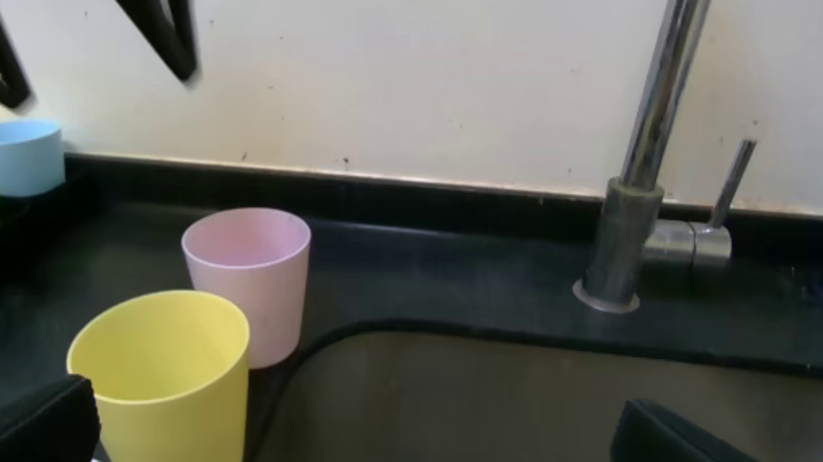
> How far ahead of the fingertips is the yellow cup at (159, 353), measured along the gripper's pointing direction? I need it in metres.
0.14 m ahead.
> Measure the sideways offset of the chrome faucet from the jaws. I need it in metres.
About 0.19 m to the right, I think.
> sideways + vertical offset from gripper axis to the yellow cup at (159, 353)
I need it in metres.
Move the gripper 0.10 m to the left and 0.11 m down.
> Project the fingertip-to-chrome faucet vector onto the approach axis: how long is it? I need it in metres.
0.26 m or so.
